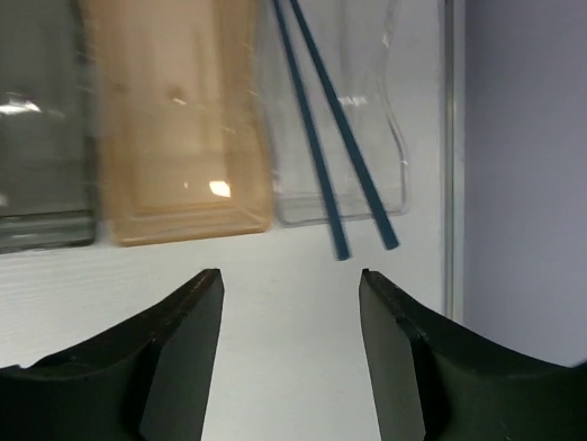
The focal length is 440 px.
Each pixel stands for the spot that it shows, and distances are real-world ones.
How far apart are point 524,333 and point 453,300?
0.184 ft

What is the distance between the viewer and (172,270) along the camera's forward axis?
11.16 inches

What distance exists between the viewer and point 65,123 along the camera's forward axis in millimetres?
254

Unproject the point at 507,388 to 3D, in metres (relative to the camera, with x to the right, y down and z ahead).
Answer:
(0.023, 0.018, 0.048)

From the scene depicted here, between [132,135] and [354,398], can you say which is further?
[354,398]

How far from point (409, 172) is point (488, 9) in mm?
145

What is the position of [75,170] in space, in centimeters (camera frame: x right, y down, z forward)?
(-12.8, -3.0, 25.9)

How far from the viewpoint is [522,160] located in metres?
0.33

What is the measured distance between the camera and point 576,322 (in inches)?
11.69

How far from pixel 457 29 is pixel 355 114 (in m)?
0.12

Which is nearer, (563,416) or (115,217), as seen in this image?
(563,416)

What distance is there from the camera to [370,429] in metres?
0.34

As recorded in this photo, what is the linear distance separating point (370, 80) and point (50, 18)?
0.20 metres

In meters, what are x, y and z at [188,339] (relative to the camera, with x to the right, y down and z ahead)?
(-0.025, 0.028, 0.106)

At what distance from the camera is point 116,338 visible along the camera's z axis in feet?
0.29

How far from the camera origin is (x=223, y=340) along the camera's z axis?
30.0 centimetres

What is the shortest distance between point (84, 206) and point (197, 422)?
18.7cm

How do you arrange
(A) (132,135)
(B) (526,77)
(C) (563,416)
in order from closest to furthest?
(C) (563,416)
(A) (132,135)
(B) (526,77)

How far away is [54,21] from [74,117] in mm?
54

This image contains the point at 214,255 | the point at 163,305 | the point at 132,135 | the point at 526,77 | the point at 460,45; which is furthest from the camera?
the point at 460,45

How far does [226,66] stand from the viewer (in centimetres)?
27.7

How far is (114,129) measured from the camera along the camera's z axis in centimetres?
26.2

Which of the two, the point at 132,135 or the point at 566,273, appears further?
the point at 566,273
